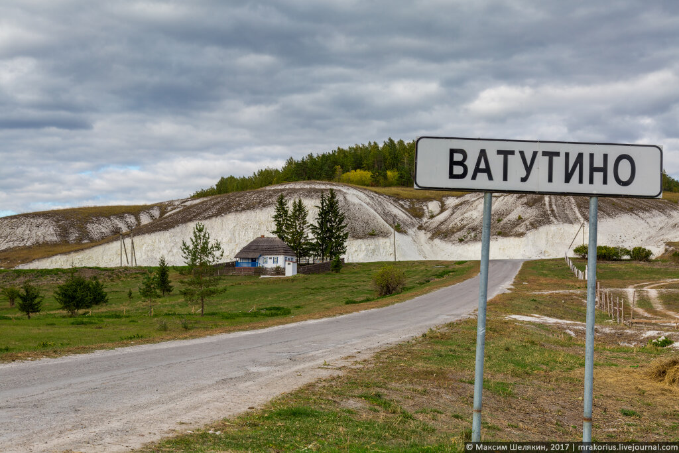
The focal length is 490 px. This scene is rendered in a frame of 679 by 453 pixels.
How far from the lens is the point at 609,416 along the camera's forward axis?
9.80 meters

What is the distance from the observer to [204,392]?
981cm

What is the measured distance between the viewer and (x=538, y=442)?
7371 mm

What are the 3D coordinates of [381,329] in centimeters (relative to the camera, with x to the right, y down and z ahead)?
(185, 451, 2130)

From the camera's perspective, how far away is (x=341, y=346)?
54.6ft

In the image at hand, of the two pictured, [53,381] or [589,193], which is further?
[53,381]

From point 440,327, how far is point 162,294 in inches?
1775

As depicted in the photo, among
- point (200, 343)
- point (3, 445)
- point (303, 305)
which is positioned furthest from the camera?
point (303, 305)

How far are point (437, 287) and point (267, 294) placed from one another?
1845 centimetres

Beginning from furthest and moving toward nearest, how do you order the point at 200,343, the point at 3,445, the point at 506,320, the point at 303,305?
the point at 303,305, the point at 506,320, the point at 200,343, the point at 3,445

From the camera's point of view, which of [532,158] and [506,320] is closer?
[532,158]

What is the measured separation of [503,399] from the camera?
1050cm

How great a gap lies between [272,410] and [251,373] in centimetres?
380

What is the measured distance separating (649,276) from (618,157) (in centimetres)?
6230

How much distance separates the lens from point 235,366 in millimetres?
12859

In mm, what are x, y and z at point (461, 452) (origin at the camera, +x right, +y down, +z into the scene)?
(1490, 2769, 5949)

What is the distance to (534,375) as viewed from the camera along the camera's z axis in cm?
1305

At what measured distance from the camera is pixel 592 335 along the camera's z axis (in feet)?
14.7

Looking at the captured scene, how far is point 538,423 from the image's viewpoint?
9125 mm

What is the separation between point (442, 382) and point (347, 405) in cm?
339

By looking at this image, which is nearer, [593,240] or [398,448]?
[593,240]

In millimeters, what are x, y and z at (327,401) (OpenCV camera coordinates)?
(-231, 3293, 9141)

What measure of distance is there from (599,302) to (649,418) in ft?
101
